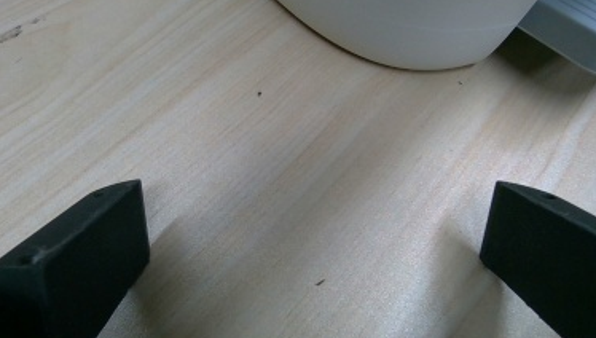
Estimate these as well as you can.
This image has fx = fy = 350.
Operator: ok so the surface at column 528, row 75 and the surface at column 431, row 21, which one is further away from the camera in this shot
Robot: the surface at column 528, row 75
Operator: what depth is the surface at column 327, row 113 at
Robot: 11.8 centimetres
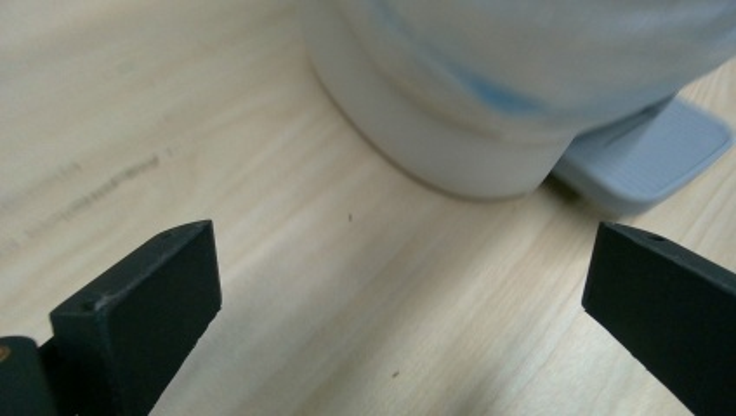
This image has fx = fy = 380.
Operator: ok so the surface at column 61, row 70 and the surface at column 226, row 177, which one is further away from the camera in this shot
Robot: the surface at column 61, row 70
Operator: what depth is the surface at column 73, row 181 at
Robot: 17.7 centimetres
